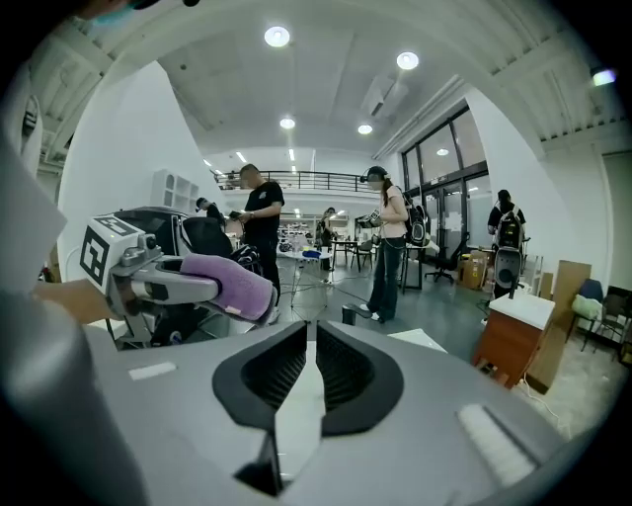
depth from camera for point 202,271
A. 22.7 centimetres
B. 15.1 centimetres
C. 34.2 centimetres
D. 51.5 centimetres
B
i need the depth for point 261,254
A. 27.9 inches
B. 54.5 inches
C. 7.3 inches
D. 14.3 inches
B
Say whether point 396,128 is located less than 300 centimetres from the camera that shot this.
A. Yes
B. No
B
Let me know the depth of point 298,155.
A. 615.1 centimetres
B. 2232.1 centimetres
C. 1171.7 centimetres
A
